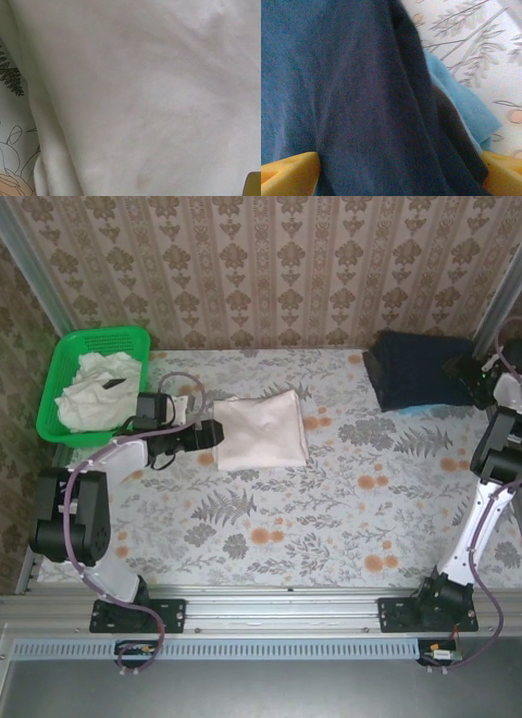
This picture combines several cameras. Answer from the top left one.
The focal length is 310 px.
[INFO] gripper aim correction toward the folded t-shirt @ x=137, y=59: 0.02 metres to the right and 0.01 metres up
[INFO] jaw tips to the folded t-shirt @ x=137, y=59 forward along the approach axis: 0.09 metres
